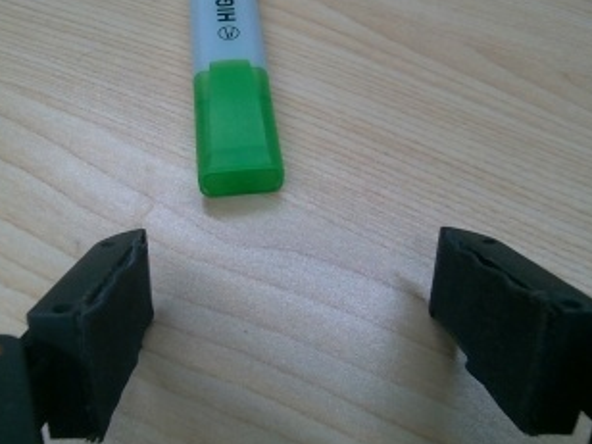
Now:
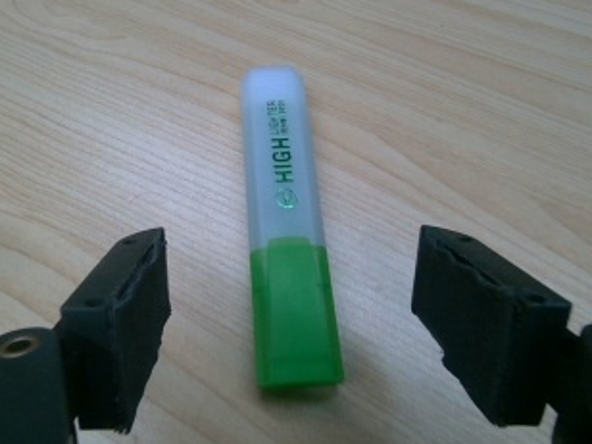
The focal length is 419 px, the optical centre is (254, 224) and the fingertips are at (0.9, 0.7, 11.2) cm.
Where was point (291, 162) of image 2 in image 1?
[233, 5]
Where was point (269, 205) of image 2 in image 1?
[211, 38]
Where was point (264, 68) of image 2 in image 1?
out of view
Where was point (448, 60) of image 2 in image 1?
out of view
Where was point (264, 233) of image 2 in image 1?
[206, 59]
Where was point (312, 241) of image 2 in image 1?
[252, 63]
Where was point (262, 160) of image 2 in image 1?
[205, 4]
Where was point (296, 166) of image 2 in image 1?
[239, 7]
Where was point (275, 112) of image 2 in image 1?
out of view
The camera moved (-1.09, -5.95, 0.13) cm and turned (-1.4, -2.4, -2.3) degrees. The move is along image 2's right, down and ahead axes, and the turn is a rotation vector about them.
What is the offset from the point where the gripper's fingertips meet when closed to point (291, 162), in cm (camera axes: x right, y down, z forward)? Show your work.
In image 1: (233, 5)
Lens distortion: small
Corrected for the turn = (233, 5) rotated by (1.4, 2.4, 2.3) degrees = (260, -8)
Shift in y = -8 − 162 = -170 px
Pixels from centre = -8 − 224 = -232 px
Depth = (focal length × move down − pixels from centre × move ahead) ÷ shift = (419 × (-5.95) − (-232) × 0.13) ÷ (-170) = (-2493.05 − (-30.16)) ÷ (-170) = -2462.89 ÷ (-170) = 14.5 cm
Right of the camera = (x − centre x) × depth ÷ focal length = (291 − 254) × 14.5 ÷ 419 = 1.3 cm
Down from the camera = (y − centre y) × depth ÷ focal length = (162 − 224) × 14.5 ÷ 419 = -2.1 cm
Offset = (right, down, depth) − fingertips = (1.3, -2.1, 14.5) − (0.9, 0.7, 11.2) = (0.4, -2.8, 3.3) cm
Between the fingers? no
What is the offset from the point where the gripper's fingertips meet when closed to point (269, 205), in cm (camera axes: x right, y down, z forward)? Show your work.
In image 1: (211, 38)
Lens distortion: small
Corrected for the turn = (211, 38) rotated by (1.4, 2.4, 2.3) degrees = (236, 25)
Shift in y = 25 − 205 = -180 px
Pixels from centre = 25 − 224 = -199 px
Depth = (focal length × move down − pixels from centre × move ahead) ÷ shift = (419 × (-5.95) − (-199) × 0.13) ÷ (-180) = (-2493.05 − (-25.87)) ÷ (-180) = -2467.18 ÷ (-180) = 13.7 cm
Right of the camera = (x − centre x) × depth ÷ focal length = (269 − 254) × 13.7 ÷ 419 = 0.5 cm
Down from the camera = (y − centre y) × depth ÷ focal length = (205 − 224) × 13.7 ÷ 419 = -0.6 cm
Offset = (right, down, depth) − fingertips = (0.5, -0.6, 13.7) − (0.9, 0.7, 11.2) = (-0.4, -1.3, 2.5) cm
Between the fingers? no
